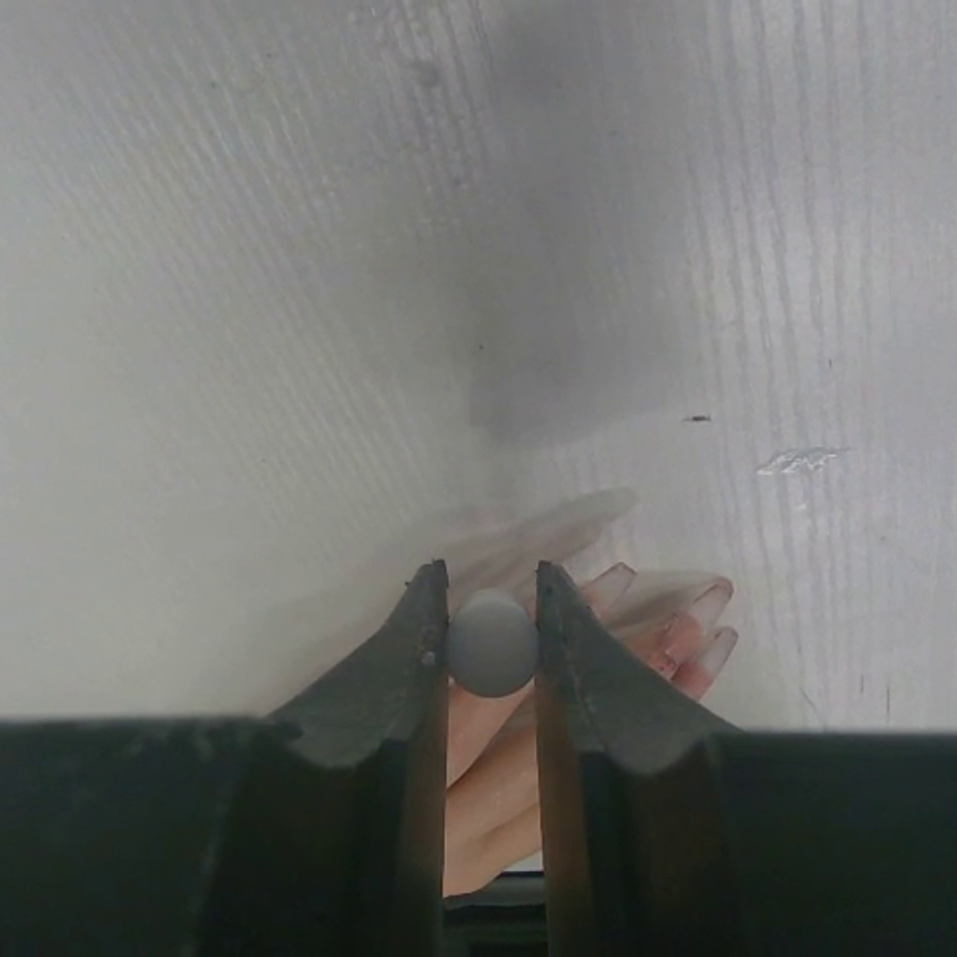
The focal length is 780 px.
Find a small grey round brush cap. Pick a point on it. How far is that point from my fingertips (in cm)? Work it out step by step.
Where the fingertips would meet: pixel (495, 580), depth ≈ 14.9 cm
Small grey round brush cap: pixel (495, 642), depth ≈ 12.3 cm
Ahead = object depth - fingertip depth = 12.3 - 14.9 = -2.6 cm
Right of the fingertips ≈ 0.0 cm
Down from the fingertips ≈ 0.7 cm
Distance = √(ahead² + right² + down²) = √((-2.6)² + 0.0² + 0.7²) = 2.7 cm
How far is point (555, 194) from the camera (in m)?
0.139
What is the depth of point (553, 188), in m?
0.138
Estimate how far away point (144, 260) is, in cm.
15.6
